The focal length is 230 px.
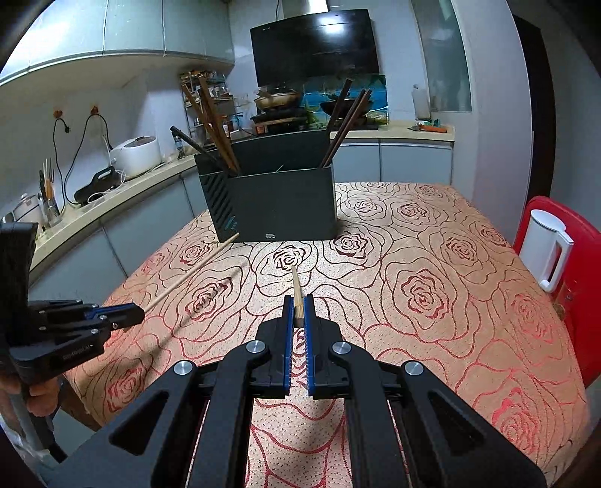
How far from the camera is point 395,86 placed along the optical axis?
119.8 cm

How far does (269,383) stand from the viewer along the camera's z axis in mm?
63

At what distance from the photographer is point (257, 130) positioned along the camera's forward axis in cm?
156.1

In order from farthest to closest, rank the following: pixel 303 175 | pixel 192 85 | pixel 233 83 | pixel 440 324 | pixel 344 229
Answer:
pixel 233 83 → pixel 192 85 → pixel 344 229 → pixel 303 175 → pixel 440 324

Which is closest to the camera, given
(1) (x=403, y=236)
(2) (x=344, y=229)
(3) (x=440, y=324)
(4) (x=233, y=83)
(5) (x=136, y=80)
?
(3) (x=440, y=324)

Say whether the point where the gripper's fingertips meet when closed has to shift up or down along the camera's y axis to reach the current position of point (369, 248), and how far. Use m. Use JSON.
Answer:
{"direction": "up", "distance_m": 0.034}

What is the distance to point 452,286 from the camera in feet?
0.746

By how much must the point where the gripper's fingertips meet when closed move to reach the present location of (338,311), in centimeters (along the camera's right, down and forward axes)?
(4.0, 3.0, 10.1)

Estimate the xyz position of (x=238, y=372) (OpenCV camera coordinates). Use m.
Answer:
(-0.019, 0.040, 0.063)

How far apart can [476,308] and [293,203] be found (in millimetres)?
279

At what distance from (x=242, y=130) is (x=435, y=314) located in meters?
1.535

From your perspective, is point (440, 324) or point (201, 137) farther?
point (201, 137)

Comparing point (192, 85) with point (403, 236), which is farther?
point (192, 85)

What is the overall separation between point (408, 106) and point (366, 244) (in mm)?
1483

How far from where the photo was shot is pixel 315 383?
0.208 feet

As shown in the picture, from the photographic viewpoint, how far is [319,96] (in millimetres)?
1395

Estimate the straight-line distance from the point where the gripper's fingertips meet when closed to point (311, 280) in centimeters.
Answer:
15.1

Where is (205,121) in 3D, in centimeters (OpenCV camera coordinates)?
(-12.8, -17.2, 26.8)

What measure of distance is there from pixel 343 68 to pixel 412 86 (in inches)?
19.44

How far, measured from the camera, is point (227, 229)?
38.3 cm

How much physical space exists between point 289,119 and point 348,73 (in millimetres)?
553

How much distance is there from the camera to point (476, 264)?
24.8cm

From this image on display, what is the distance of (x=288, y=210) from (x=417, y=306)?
222 mm

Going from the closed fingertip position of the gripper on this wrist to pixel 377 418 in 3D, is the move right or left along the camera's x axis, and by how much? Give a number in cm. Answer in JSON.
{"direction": "right", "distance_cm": 1.8}

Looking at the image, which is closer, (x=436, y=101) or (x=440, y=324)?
(x=440, y=324)

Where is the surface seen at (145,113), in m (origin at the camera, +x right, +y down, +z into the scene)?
(-0.916, -0.793, 0.984)

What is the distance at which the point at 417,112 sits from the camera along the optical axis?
3.920ft
